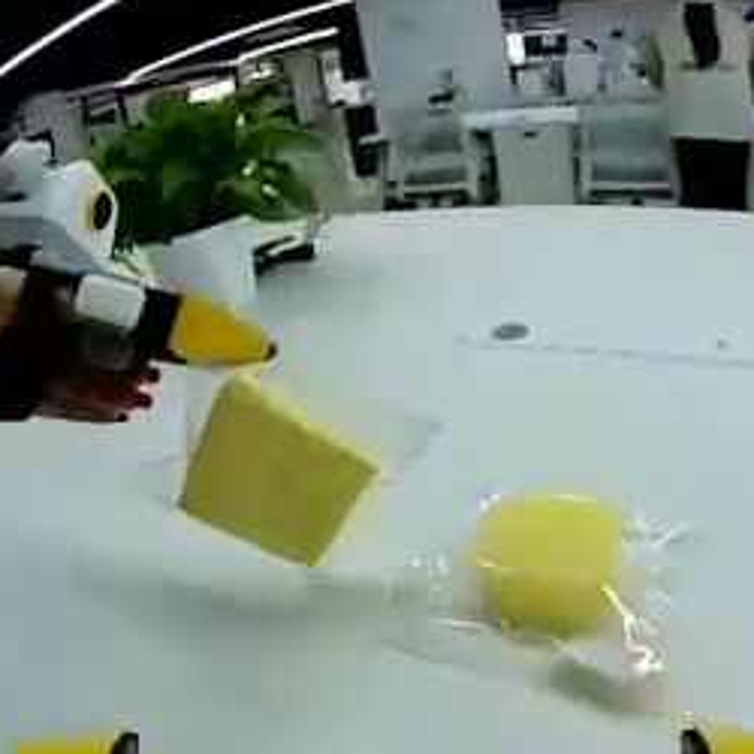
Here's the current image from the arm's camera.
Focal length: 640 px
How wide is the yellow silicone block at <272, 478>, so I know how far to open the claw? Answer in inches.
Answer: Probably around 3.1 in.
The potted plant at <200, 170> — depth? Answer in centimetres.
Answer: Somewhere near 72.7 cm.
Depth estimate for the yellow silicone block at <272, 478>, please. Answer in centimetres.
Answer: 30.4 cm or so.
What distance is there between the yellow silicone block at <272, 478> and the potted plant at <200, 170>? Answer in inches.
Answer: My estimate is 23.8 in.
